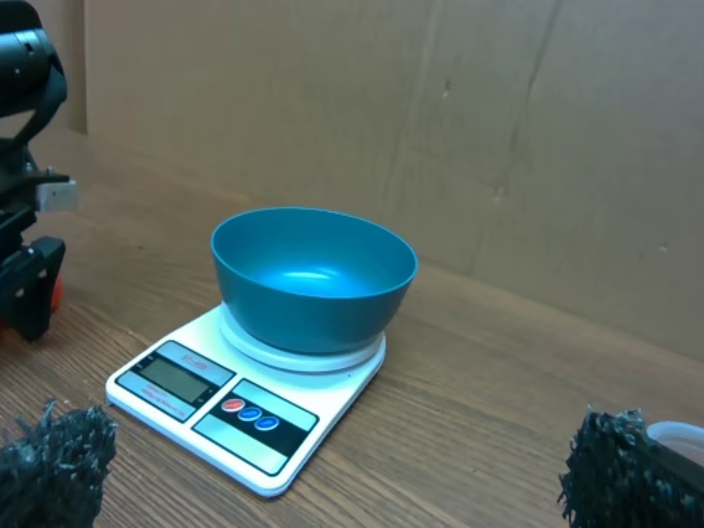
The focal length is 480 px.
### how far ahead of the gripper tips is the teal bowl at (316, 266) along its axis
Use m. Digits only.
0.354

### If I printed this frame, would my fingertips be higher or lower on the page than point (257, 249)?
lower

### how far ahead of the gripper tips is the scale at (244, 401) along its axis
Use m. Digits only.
0.191

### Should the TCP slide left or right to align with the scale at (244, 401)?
left

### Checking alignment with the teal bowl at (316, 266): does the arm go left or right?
left

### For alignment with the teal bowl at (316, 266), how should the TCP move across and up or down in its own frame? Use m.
0.033 to the left and 0.128 down

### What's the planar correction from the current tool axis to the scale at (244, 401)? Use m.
0.073 to the left and 0.157 down

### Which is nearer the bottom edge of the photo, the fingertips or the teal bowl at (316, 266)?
the fingertips

